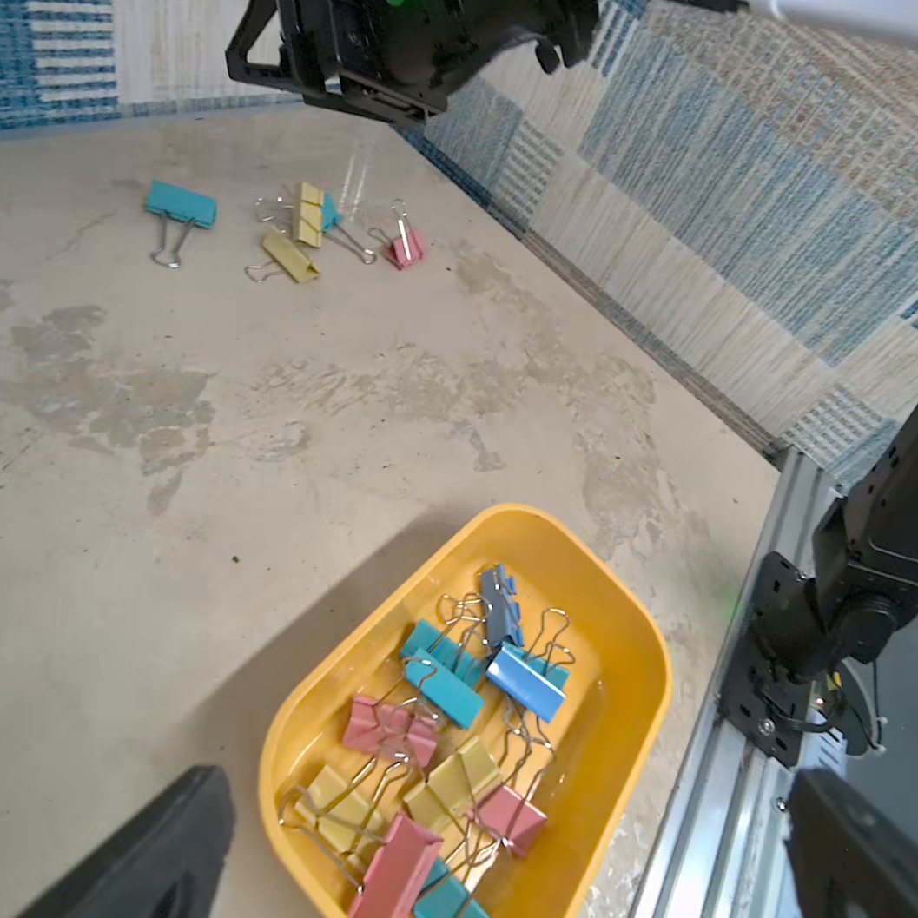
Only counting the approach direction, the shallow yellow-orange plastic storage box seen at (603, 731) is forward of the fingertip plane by 0.20 metres.
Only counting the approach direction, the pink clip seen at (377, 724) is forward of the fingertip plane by 0.17 metres.
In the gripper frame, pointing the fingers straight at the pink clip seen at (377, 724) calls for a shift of 0.08 metres left and 0.18 metres down.
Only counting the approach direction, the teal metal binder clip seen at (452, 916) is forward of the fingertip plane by 0.10 metres.
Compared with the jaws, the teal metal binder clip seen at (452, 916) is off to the left.
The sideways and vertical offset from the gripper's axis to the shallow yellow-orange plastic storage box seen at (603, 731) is 0.06 metres right and 0.23 metres down.
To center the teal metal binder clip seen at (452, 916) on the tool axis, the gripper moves 0.03 metres left and 0.23 metres down.
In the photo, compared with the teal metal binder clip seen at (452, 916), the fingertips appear higher.
